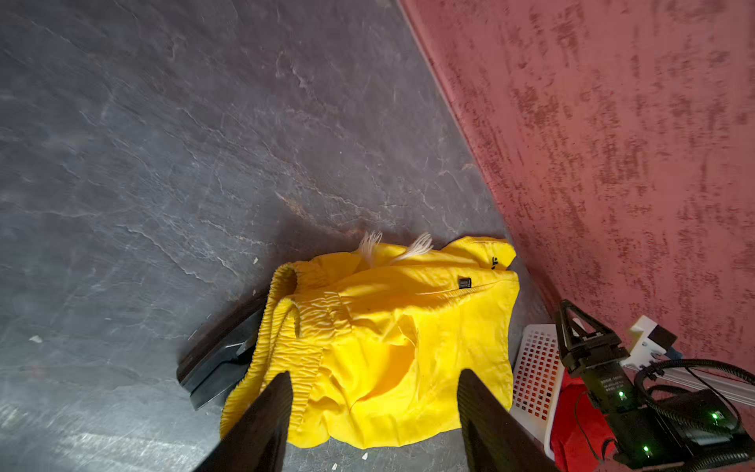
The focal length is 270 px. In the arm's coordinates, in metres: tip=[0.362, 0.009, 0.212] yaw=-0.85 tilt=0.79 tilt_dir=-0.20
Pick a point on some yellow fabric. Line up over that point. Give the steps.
Yellow fabric: at (376, 335)
Where the gripper would land: (236, 288)
Gap right in the image: about 0.093 m
Gap up in the image: about -0.035 m
Image right, in the arm's axes = (cos(yaw), sin(yaw)) = (cos(-0.85), sin(-0.85)) = (0.660, -0.751)
Image up, in the arm's axes = (-sin(yaw), cos(yaw)) = (0.751, 0.660)
Move = gap right * image right + gap up * image up = 0.093 * (0.660, -0.751) + (-0.035) * (0.751, 0.660) = (0.035, -0.093) m
New position = tip + move = (0.362, 0.009) + (0.035, -0.093) = (0.397, -0.084) m
Distance to move = sqrt(0.035^2 + (-0.093)^2) = 0.099 m
Lined up to begin with (within 0.02 m)? 0.099 >= 0.02, so no
